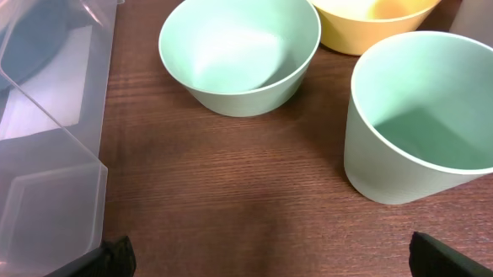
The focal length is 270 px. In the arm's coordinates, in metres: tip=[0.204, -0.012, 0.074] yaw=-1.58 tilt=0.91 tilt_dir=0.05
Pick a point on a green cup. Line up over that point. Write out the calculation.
Green cup: at (442, 126)
Where the gripper would land: (274, 268)
Offset right in the image ≈ 0.104 m
Offset up in the image ≈ 0.077 m
Image right, in the arm's axes = (cos(yaw), sin(yaw)) = (cos(-1.58), sin(-1.58)) = (-0.009, -1.000)
Image up, in the arm's axes = (-sin(yaw), cos(yaw)) = (1.000, -0.009)
Move = offset right * image right + offset up * image up = 0.104 * (-0.009, -1.000) + 0.077 * (1.000, -0.009) = (0.076, -0.105) m
New position = tip + move = (0.204, -0.012) + (0.076, -0.105) = (0.280, -0.117) m
Length of the move = sqrt(0.076^2 + (-0.105)^2) = 0.130 m
Lined up already (within 0.02 m)? 0.130 >= 0.02, so no
